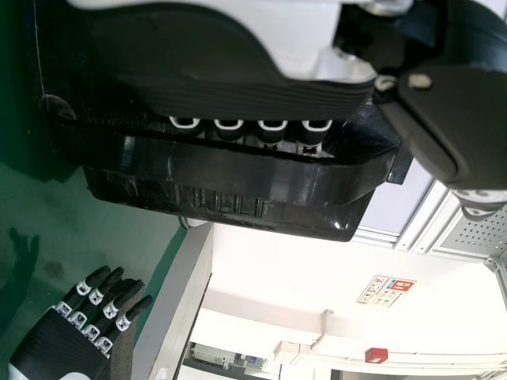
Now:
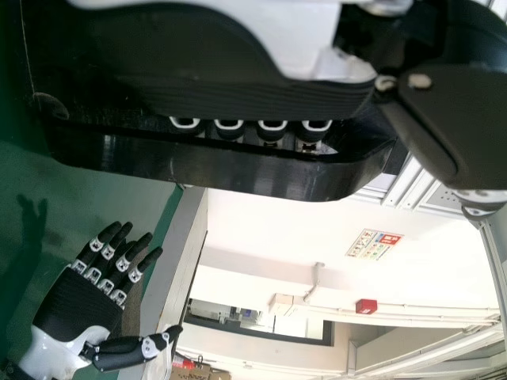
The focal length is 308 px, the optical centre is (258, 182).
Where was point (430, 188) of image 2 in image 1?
[444, 231]
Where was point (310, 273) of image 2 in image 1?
[318, 321]
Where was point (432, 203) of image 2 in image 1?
[447, 247]
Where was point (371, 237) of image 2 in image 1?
[383, 284]
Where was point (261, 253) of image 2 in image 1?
[268, 299]
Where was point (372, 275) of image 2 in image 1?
[383, 322]
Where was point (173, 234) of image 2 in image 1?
[176, 276]
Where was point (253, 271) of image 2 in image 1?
[258, 317]
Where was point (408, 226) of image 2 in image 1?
[421, 272]
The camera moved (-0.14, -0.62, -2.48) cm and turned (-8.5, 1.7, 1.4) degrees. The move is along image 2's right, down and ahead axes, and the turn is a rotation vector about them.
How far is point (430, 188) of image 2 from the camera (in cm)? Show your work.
Match in image 1: (444, 231)
Lens distortion: too large to triangulate
Depth by eye ≈ 79.4 cm
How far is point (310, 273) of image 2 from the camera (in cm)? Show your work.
Match in image 1: (318, 321)
Lens distortion: too large to triangulate
Depth by eye ≈ 120.3 cm
